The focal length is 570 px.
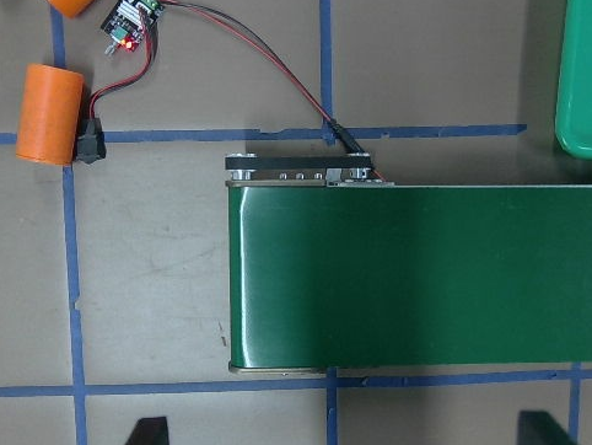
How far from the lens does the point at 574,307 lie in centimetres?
47.7

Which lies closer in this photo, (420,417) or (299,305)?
(299,305)

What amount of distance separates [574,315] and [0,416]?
0.534 meters

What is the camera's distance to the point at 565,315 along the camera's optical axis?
0.477 metres

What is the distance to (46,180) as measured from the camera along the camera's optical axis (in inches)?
20.66

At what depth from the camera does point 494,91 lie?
52.8 cm

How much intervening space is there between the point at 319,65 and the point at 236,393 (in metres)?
0.322

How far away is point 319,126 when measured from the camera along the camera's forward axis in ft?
1.724

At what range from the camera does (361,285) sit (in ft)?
1.533

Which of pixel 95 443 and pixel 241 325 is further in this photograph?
pixel 95 443

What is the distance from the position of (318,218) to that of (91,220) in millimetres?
220

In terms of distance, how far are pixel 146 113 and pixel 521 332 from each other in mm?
381

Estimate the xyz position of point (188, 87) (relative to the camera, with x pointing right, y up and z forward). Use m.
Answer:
(-0.098, 0.123, 0.519)

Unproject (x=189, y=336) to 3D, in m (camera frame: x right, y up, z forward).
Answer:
(-0.102, -0.109, 0.544)

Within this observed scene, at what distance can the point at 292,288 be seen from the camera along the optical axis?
18.31 inches

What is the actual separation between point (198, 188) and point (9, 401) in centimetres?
27.5

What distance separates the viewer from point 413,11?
1.697 feet

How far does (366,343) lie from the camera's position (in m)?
0.472

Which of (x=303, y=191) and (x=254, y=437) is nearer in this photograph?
(x=303, y=191)

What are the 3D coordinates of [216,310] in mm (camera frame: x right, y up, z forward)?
(-75, -84, 542)

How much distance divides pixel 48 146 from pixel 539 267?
428mm
